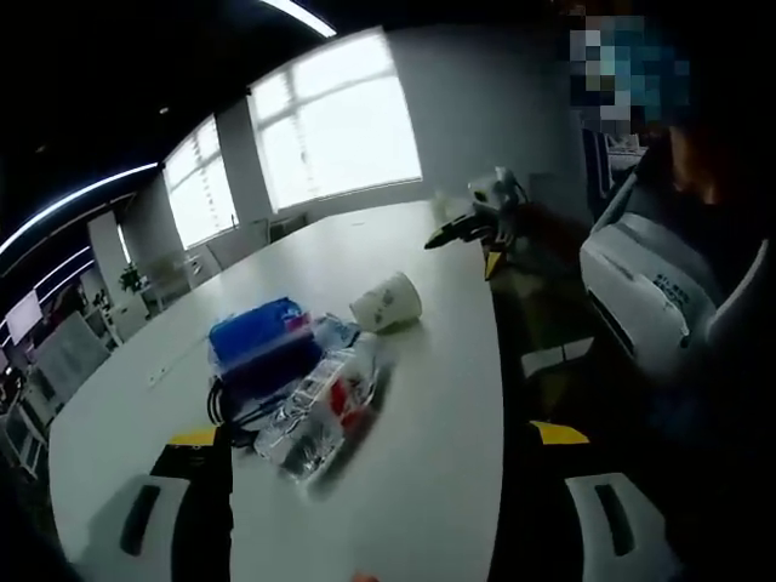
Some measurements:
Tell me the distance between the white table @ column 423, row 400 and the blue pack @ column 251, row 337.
approx. 0.216 m
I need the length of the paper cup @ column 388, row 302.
approx. 0.088 m
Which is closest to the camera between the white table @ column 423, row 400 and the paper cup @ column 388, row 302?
the white table
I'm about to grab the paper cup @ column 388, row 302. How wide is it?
approx. 0.057 m
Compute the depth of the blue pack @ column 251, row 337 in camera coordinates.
approx. 0.287 m
